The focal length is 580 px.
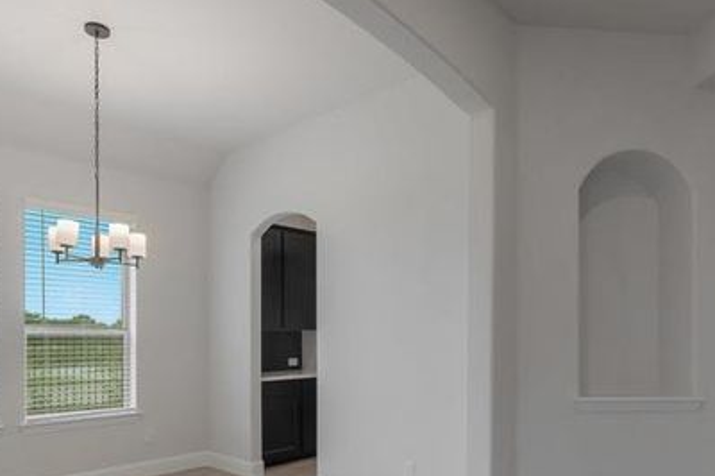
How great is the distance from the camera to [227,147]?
5.59 metres

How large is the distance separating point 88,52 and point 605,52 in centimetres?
309

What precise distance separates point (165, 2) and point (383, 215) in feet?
6.05

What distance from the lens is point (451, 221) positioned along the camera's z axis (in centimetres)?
382

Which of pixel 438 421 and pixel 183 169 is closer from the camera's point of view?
pixel 438 421

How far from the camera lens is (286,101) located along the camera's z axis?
4.63 metres

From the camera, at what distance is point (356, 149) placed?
454 cm

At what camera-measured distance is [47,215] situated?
5.04 m

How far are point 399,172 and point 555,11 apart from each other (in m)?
1.42

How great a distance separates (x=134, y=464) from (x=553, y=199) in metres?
4.23

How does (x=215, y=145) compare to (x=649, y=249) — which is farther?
(x=215, y=145)

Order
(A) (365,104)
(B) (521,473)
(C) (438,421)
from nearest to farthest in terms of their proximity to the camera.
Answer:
(B) (521,473)
(C) (438,421)
(A) (365,104)

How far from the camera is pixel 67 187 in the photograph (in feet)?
16.8

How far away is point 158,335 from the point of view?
5420mm

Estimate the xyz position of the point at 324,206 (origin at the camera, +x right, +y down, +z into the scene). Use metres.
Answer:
(-0.24, -0.19, 4.74)

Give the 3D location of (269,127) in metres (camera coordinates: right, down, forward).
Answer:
(-0.72, -0.86, 5.16)

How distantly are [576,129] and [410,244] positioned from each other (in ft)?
4.28

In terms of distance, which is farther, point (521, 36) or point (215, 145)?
point (215, 145)

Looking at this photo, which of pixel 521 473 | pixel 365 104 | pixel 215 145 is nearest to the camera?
pixel 521 473

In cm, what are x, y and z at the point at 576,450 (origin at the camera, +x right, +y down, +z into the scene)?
(124, 120, 300)

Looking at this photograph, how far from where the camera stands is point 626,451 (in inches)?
118

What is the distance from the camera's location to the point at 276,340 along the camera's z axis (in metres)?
6.12

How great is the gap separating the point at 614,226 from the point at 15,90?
13.6ft
